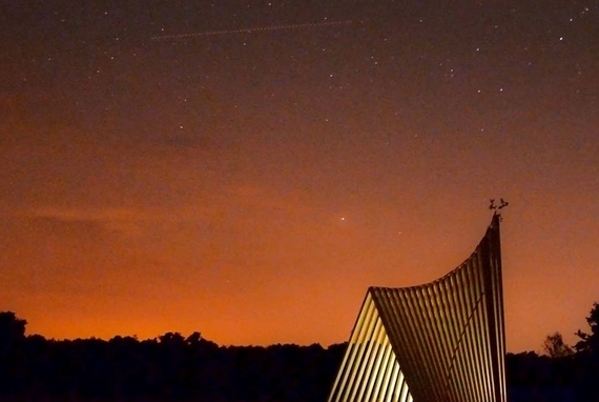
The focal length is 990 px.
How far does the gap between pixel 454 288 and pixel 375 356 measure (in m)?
1.92

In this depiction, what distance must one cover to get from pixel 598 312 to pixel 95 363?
1651 centimetres

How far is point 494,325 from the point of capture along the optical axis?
17909 millimetres

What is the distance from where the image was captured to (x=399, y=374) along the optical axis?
1705 cm

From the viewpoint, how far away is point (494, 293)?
1808 centimetres

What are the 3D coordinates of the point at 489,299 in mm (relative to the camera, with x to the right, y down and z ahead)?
(3402, 1769, 17895)

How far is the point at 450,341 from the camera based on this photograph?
17.4 metres

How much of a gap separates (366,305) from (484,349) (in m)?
2.23

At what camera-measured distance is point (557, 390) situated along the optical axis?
23.3 metres

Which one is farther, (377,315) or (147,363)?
(147,363)

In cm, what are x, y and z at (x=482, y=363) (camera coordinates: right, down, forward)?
(321, 285, 1744)

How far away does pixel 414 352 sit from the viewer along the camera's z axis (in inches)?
670

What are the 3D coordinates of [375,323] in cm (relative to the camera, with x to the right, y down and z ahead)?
(135, 218, 1762)

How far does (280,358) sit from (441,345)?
537 inches

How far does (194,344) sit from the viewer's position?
3093 centimetres

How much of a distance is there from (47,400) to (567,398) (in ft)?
40.1

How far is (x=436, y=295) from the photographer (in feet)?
58.8

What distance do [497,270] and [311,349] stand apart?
13.5 meters

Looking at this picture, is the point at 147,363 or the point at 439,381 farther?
the point at 147,363

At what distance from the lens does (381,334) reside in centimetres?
1752
